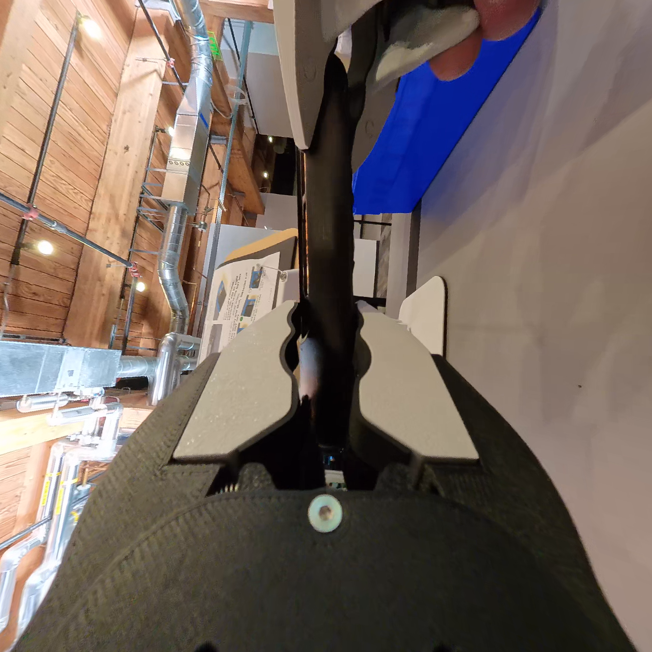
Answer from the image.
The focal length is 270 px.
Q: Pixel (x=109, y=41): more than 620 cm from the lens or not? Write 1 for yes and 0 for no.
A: 0
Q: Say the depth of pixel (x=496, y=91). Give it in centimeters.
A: Depth: 23.1 cm.
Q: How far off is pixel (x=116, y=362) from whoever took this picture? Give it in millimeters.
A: Maybe 2348 mm.
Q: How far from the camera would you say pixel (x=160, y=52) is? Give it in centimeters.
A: That's 312.4 cm.
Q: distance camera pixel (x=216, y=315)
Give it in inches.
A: Looks like 17.8 in.
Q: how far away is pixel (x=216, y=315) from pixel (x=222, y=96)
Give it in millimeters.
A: 5552 mm
